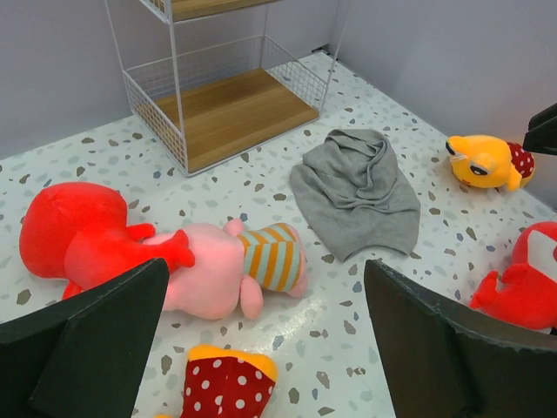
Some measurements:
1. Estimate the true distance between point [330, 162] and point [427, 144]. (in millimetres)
267 mm
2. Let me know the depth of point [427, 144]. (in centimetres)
68.8 cm
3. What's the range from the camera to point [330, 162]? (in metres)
0.547 m
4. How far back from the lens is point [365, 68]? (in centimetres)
85.7 cm
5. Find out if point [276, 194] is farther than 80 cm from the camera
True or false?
False
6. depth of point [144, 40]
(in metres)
0.554 m
